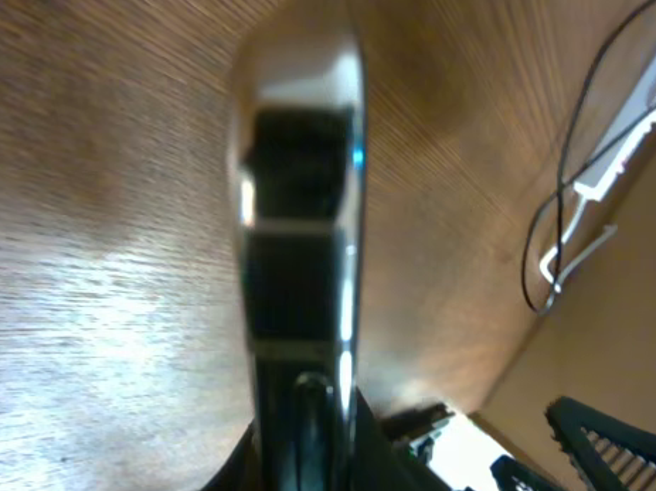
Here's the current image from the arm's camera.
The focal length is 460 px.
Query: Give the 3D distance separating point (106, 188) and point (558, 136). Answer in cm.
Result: 39.1 centimetres
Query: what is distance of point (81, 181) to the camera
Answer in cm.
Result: 13.2 centimetres
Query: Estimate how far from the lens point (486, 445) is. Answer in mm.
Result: 892 millimetres
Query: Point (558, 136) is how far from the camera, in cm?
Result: 40.8 centimetres
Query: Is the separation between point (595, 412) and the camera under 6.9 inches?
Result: no
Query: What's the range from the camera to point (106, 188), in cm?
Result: 13.9 centimetres
